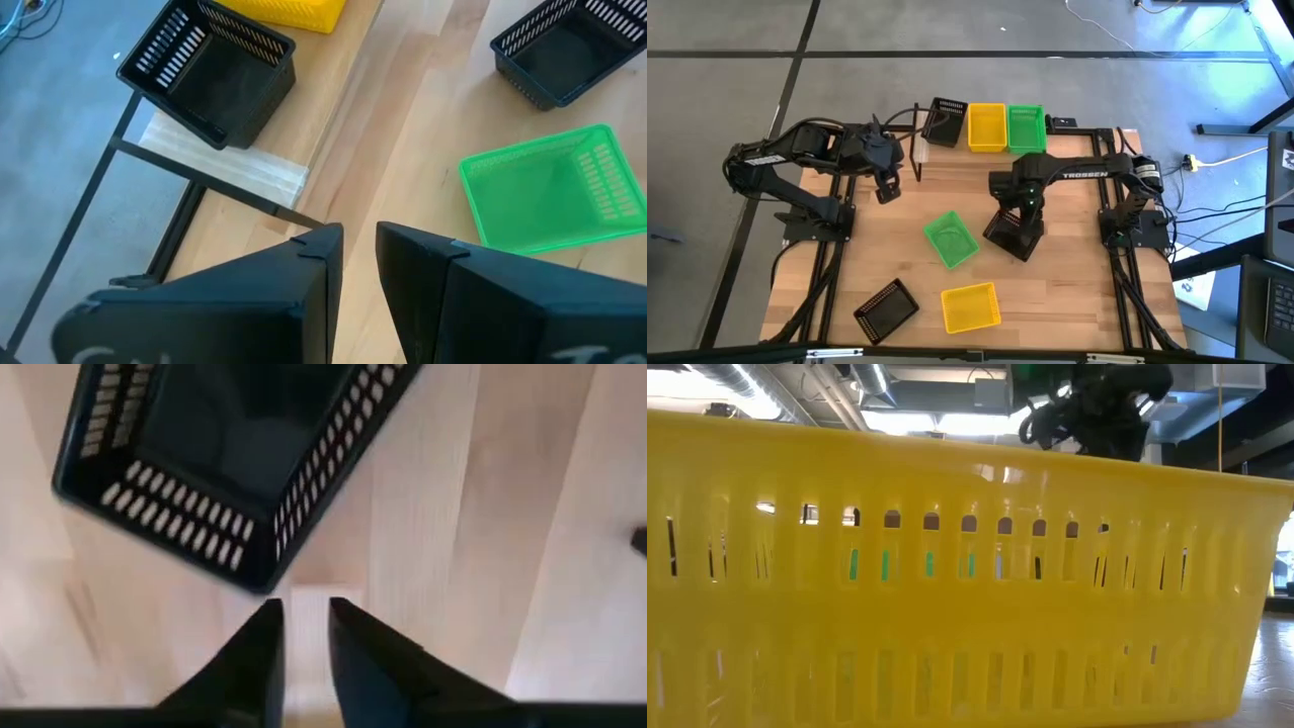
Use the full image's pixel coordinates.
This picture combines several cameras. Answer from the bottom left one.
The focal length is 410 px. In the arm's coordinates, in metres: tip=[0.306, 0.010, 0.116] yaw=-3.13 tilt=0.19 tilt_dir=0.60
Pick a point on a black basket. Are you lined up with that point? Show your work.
Black basket: pixel (239, 425)
Going straight down, the gripper lands at: (319, 510)
Gap right in the image: about -0.046 m
Gap up in the image: about 0.028 m
Image right, in the arm's axes = (cos(yaw), sin(yaw)) = (cos(-3.13), sin(-3.13)) = (-1.000, -0.012)
Image up, in the arm's axes = (-sin(yaw), cos(yaw)) = (0.012, -1.000)
Move = gap right * image right + gap up * image up = -0.046 * (-1.000, -0.012) + 0.028 * (0.012, -1.000) = (0.046, -0.027) m
New position = tip + move = (0.306, 0.010) + (0.046, -0.027) = (0.352, -0.017) m
Distance to move = sqrt(0.046^2 + (-0.027)^2) = 0.053 m
Lined up (within 0.02 m)? 0.053 >= 0.02, so no
